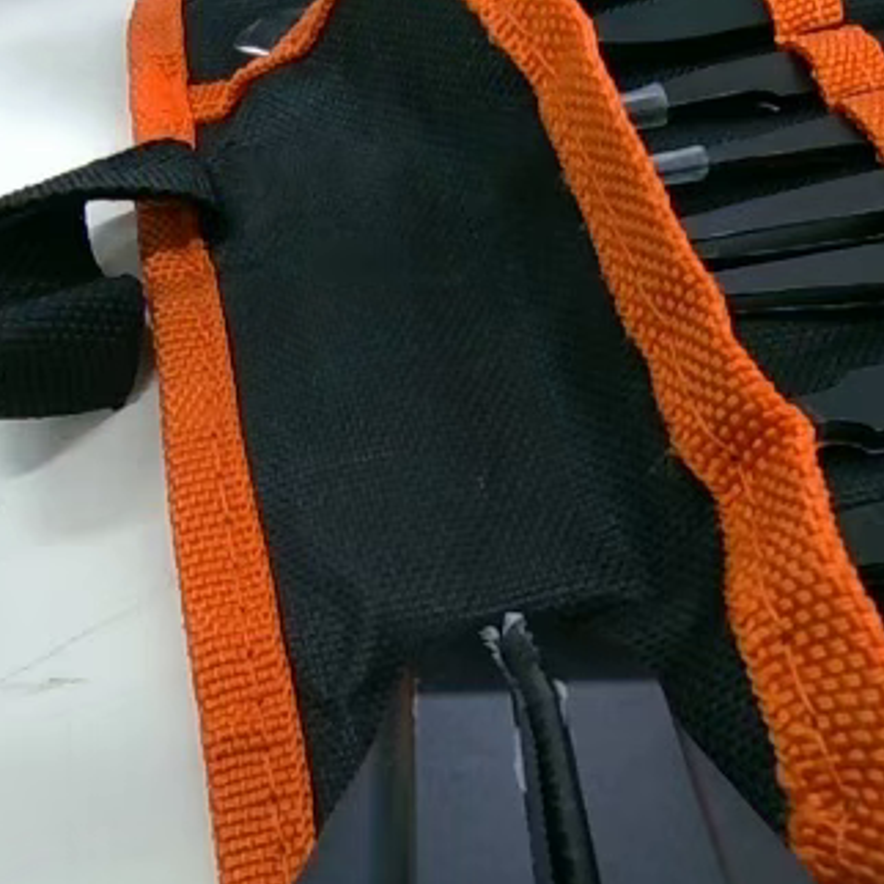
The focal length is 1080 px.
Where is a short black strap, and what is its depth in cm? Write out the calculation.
Pixel: (45, 330)
Endpoints: (68, 173), (96, 408)
Size in the image = √((96 - 68)² + (408 - 173)²) = 237 px
True size ≈ 2.8 cm
Distance from the camera = focal length · true size / size in the image = 1080 · 2.8 / 237 = 12.8 cm
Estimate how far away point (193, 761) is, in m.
0.104
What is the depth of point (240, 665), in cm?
10.5
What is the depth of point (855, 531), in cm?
10.1
